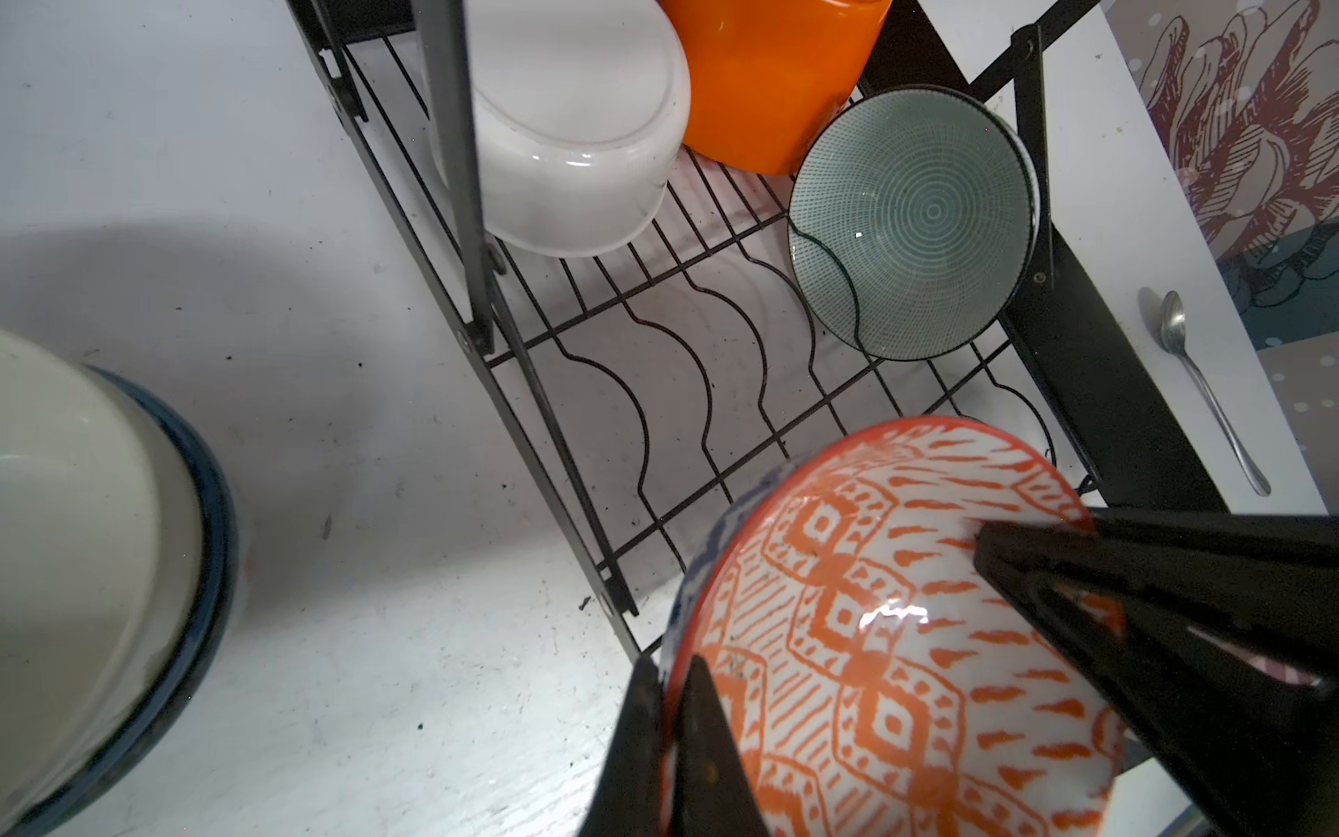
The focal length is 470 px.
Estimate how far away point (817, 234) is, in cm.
25.4
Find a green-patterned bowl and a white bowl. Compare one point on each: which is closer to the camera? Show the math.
Green-patterned bowl: at (913, 196), depth ≈ 21.9 cm
White bowl: at (579, 68), depth ≈ 17.3 cm
Compare the depths: 17.3 < 21.9
Answer: white bowl
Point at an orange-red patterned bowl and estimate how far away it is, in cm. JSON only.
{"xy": [909, 713], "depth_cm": 13.8}
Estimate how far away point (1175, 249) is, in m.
0.392
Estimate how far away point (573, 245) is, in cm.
20.4
